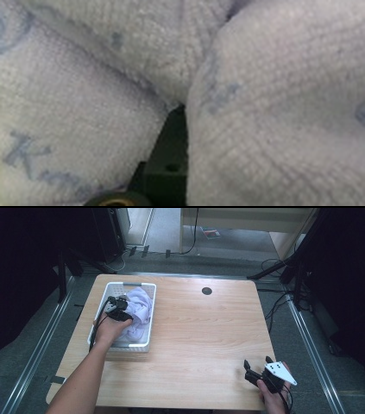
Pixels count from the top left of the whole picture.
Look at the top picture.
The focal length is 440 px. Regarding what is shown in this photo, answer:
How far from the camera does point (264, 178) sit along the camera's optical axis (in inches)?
2.57

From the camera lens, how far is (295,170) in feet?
0.211

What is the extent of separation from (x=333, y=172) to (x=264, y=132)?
0.48 inches

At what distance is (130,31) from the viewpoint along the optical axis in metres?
0.087

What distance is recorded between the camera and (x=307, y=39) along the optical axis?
68 mm

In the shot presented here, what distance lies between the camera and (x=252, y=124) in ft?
0.227

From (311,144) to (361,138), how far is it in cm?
1.0

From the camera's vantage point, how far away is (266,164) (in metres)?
0.066

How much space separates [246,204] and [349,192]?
16 mm

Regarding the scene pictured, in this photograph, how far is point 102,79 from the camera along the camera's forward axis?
9.7 cm

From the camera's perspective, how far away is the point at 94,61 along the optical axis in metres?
0.097

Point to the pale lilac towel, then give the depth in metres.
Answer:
(303, 41), 0.068 metres

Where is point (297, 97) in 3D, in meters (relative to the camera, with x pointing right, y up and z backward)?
(0.018, 0.001, -0.068)

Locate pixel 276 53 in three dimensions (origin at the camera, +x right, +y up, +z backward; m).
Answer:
(0.015, 0.008, -0.070)
